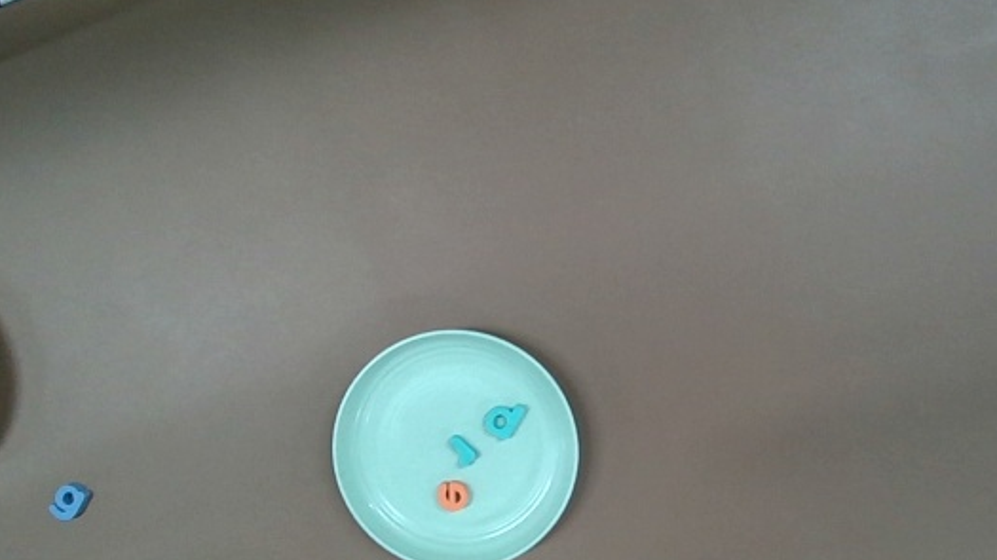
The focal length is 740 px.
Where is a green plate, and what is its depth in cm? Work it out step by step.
Position in the image: (397, 426)
Edges: (331, 450), (580, 450)
Apparent size = 580 - 331 = 249 px
Actual size ≈ 20.1 cm
Depth = focal length * actual size / apparent size = 740 * 20.1 / 249 = 59.7 cm
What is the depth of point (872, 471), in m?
0.60
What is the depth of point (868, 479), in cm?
59.8
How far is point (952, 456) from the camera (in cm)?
59.3
